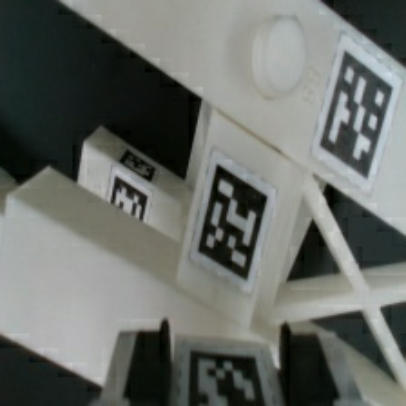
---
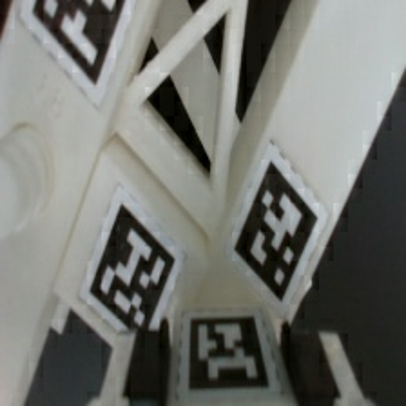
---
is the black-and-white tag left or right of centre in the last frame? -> left
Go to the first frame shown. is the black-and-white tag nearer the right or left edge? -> right
